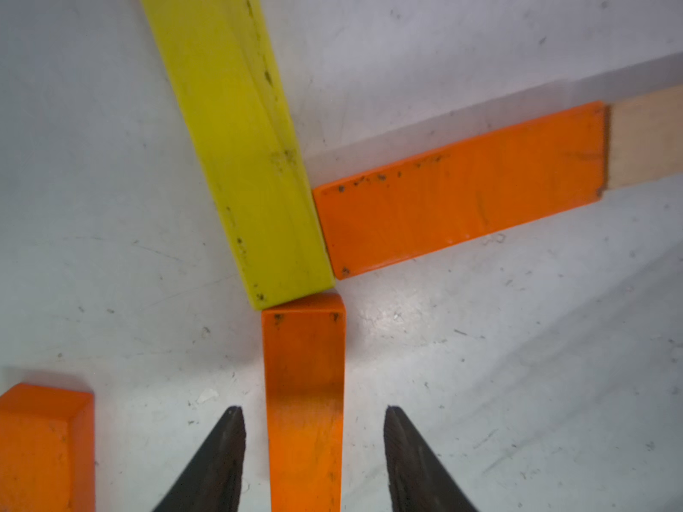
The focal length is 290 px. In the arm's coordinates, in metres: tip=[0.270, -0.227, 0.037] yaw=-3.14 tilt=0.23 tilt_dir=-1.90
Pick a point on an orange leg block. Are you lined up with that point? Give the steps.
Orange leg block: pixel (304, 355)
Where the gripper would land: (307, 401)
Offset right in the image: about -0.001 m
Offset up in the image: about 0.018 m
Image right, in the arm's axes = (cos(yaw), sin(yaw)) = (cos(-3.14), sin(-3.14)) = (-1.000, -0.002)
Image up, in the arm's axes = (-sin(yaw), cos(yaw)) = (0.002, -1.000)
Move = offset right * image right + offset up * image up = -0.001 * (-1.000, -0.002) + 0.018 * (0.002, -1.000) = (0.001, -0.018) m
Goal = tip + move = (0.270, -0.227) + (0.001, -0.018) = (0.271, -0.245) m
Length of the move = sqrt(0.001^2 + (-0.018)^2) = 0.018 m
Lined up (within 0.02 m)? 0.018 < 0.02, so yes
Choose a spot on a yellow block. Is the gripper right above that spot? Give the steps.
Yellow block: pixel (252, 154)
Where the gripper would land: (307, 401)
Offset right in the image: about -0.014 m
Offset up in the image: about 0.079 m
Image right, in the arm's axes = (cos(yaw), sin(yaw)) = (cos(-3.14), sin(-3.14)) = (-1.000, -0.002)
Image up, in the arm's axes = (-sin(yaw), cos(yaw)) = (0.002, -1.000)
Move = offset right * image right + offset up * image up = -0.014 * (-1.000, -0.002) + 0.079 * (0.002, -1.000) = (0.014, -0.079) m
Goal = tip + move = (0.270, -0.227) + (0.014, -0.079) = (0.284, -0.306) m
Length of the move = sqrt(0.014^2 + (-0.079)^2) = 0.080 m
Lined up (within 0.02 m)? 0.080 >= 0.02, so no
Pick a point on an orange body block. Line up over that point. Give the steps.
Orange body block: pixel (462, 186)
Where the gripper would land: (307, 401)
Offset right in the image: about 0.047 m
Offset up in the image: about 0.070 m
Image right, in the arm's axes = (cos(yaw), sin(yaw)) = (cos(-3.14), sin(-3.14)) = (-1.000, -0.002)
Image up, in the arm's axes = (-sin(yaw), cos(yaw)) = (0.002, -1.000)
Move = offset right * image right + offset up * image up = 0.047 * (-1.000, -0.002) + 0.070 * (0.002, -1.000) = (-0.047, -0.070) m
Goal = tip + move = (0.270, -0.227) + (-0.047, -0.070) = (0.223, -0.297) m
Length of the move = sqrt((-0.047)^2 + (-0.070)^2) = 0.084 m
Lined up to begin with (within 0.02 m)? 0.084 >= 0.02, so no
